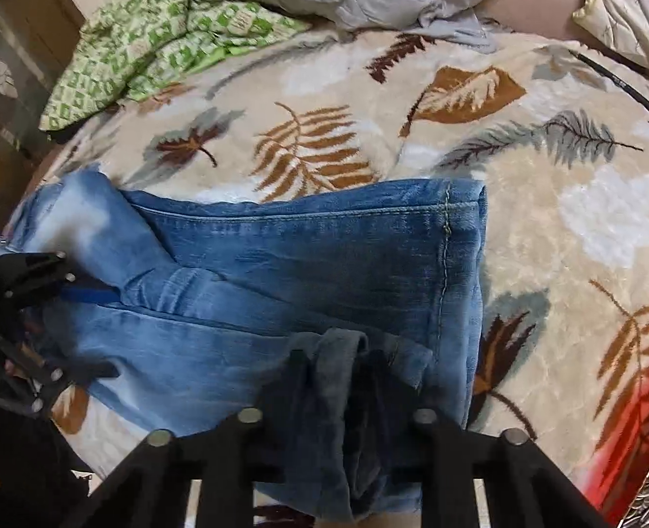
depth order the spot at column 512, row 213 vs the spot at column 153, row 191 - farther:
the spot at column 153, row 191
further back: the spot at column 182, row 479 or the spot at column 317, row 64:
the spot at column 317, row 64
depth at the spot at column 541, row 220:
163 mm
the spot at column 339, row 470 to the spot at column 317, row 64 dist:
379 mm
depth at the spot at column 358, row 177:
210 mm
